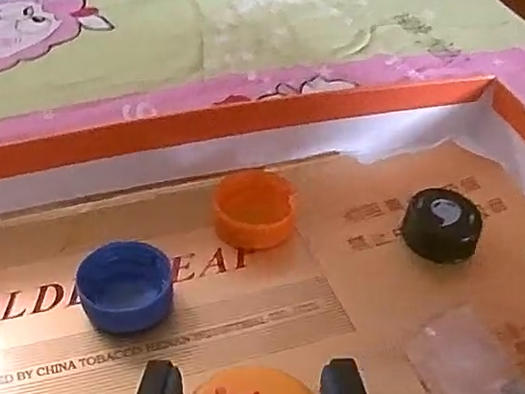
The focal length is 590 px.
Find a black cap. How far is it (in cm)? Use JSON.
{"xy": [441, 225], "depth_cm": 20.5}
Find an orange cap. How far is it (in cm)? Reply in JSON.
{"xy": [254, 209], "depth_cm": 21.5}
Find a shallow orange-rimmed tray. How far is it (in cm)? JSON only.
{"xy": [162, 129], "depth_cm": 21.0}
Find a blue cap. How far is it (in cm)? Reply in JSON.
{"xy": [124, 288], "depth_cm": 18.2}
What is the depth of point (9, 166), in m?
0.20
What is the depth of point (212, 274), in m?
0.20
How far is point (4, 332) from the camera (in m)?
0.17
